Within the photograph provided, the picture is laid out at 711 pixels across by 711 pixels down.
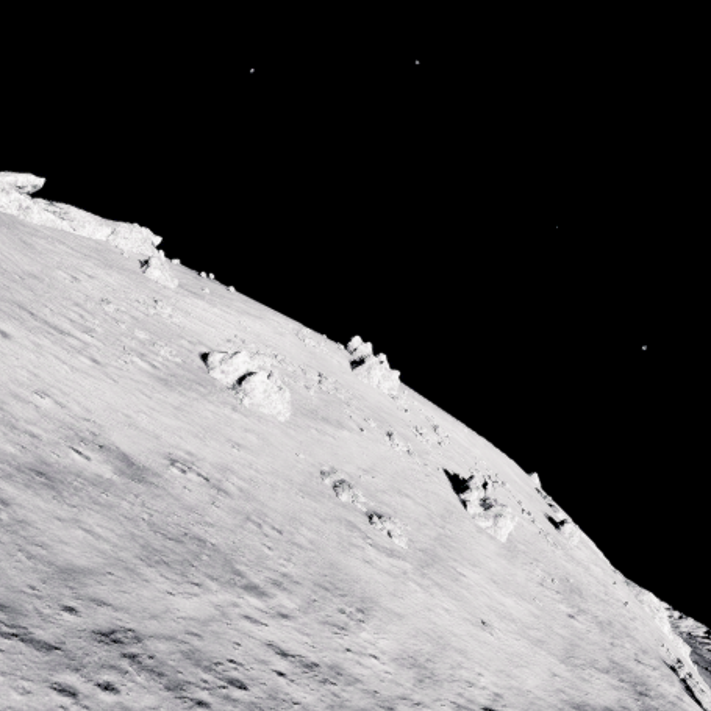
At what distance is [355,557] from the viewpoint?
2438 cm

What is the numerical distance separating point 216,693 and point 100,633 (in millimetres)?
3151

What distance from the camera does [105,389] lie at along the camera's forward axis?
2346 centimetres

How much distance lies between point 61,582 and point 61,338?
58.5 ft

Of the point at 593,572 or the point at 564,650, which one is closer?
the point at 564,650

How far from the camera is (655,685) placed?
3469 centimetres

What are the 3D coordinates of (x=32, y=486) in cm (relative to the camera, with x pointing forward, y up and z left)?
(1399, -401, 981)

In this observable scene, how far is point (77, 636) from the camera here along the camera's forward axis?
1015cm

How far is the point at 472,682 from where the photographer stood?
20816 millimetres

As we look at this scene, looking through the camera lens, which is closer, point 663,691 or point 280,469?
point 280,469

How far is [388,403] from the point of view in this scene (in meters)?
58.5

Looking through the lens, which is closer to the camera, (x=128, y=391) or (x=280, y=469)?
(x=128, y=391)

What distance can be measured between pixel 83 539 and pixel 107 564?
3.51 feet

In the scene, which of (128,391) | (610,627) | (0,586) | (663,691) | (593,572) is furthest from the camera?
(593,572)

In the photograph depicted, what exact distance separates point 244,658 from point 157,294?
37.8 metres

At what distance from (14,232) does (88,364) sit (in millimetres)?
19331

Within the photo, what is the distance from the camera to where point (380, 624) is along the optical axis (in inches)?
796

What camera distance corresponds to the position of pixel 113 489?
651 inches

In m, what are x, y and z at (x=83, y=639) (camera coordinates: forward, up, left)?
(10.18, -6.42, 6.12)

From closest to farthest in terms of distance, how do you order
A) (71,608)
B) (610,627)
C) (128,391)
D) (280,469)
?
(71,608), (128,391), (280,469), (610,627)

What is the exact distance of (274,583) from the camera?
58.3 feet

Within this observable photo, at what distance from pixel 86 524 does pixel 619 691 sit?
32131mm

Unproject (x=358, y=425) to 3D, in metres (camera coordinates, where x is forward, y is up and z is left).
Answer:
(45.72, -6.67, -0.16)
